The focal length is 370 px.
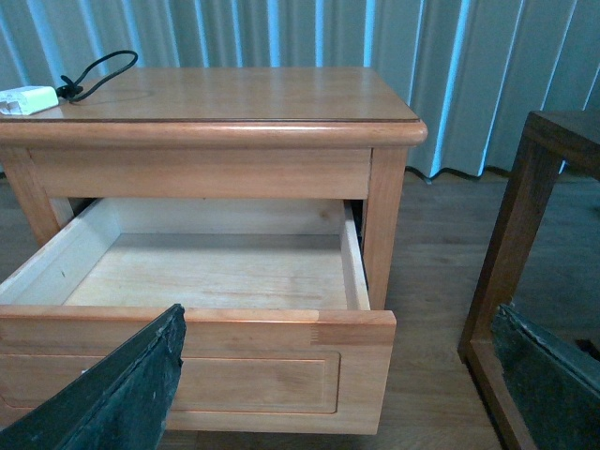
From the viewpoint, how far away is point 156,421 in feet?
0.269

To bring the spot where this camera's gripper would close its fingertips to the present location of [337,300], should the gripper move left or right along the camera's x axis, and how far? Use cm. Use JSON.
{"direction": "right", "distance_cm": 3.5}

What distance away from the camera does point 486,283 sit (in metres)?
0.617

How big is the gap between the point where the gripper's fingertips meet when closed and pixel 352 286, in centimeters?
27.5

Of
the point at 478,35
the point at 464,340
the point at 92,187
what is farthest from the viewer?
the point at 478,35

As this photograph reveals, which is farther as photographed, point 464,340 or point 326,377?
point 464,340

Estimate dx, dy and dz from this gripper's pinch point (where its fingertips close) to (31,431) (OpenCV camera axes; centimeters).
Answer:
(-4.9, 0.9, -4.3)

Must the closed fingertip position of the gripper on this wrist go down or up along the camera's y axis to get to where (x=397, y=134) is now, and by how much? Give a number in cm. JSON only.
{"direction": "up", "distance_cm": 11.7}

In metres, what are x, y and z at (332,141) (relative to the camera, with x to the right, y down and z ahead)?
(0.032, -0.089, 0.376)

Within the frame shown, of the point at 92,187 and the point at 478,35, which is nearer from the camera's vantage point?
the point at 92,187

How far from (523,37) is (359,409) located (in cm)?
123.5

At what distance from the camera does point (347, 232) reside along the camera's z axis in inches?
17.28

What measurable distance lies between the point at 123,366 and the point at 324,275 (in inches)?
16.14

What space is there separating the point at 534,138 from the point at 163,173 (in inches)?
18.11

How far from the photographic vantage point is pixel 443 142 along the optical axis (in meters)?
1.336

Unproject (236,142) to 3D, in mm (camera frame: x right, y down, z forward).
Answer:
(-65, -88, 379)

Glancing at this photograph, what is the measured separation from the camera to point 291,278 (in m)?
0.472

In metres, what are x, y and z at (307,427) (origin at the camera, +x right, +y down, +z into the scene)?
(0.005, 0.178, 0.333)

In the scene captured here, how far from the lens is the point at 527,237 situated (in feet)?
1.837

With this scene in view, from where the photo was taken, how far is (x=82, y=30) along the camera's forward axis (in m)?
1.105

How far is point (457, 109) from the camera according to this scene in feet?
4.054

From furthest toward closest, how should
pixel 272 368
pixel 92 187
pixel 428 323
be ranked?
pixel 428 323 > pixel 92 187 > pixel 272 368

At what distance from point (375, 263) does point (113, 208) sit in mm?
380

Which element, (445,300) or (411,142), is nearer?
(411,142)

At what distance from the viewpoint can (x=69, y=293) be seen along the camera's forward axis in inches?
17.61

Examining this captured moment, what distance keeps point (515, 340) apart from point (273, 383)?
0.250 m
